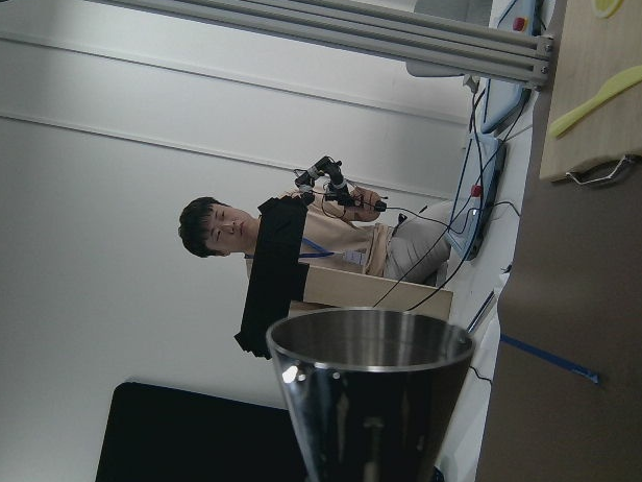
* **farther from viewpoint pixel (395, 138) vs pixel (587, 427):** pixel (395, 138)
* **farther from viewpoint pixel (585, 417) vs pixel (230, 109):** pixel (230, 109)
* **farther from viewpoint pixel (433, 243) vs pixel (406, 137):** pixel (406, 137)
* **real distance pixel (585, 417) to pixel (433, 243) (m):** 1.09
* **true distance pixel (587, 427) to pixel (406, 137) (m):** 2.33
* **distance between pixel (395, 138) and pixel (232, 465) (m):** 1.92
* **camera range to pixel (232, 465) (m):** 2.46
